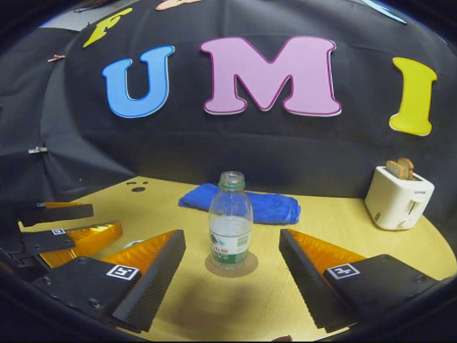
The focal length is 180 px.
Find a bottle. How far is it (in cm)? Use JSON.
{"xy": [229, 210], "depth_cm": 21.8}
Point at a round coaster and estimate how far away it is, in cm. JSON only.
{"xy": [248, 268], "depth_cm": 27.5}
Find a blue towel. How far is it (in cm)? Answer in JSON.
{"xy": [274, 214], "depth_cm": 41.3}
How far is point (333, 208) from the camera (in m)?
0.477
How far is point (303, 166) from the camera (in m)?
0.523
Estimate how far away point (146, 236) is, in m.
0.368
